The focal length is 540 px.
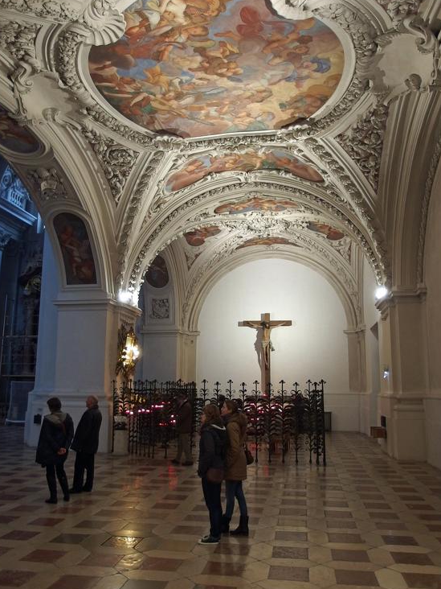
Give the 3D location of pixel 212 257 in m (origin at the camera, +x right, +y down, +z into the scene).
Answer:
(-0.31, -1.42, 20.70)

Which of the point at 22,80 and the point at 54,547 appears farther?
the point at 22,80

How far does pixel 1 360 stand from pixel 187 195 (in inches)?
508

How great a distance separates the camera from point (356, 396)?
772 inches

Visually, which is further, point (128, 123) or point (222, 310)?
point (222, 310)

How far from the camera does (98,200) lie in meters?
12.7

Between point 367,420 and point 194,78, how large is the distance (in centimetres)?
1276

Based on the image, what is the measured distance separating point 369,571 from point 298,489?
3767mm

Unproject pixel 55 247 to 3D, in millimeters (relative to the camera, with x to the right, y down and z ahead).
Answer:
(-4048, -1155, 13364)

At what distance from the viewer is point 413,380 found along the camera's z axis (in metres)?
11.7

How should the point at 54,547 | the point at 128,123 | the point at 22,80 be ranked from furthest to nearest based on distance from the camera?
1. the point at 128,123
2. the point at 22,80
3. the point at 54,547

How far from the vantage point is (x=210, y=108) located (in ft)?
33.7

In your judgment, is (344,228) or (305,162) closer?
(305,162)

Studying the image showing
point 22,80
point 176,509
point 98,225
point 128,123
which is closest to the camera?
point 176,509

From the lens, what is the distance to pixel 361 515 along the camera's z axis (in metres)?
6.63

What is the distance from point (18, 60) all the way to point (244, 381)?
1473 cm

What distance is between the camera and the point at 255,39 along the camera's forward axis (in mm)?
8203

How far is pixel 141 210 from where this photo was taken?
44.2 ft

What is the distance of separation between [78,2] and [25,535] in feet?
21.4

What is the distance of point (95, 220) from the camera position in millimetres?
12750

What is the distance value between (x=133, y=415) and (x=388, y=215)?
24.3ft

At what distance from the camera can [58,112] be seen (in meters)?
10.1

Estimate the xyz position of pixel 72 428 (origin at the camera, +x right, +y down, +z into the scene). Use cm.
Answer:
(-198, 179, 725)
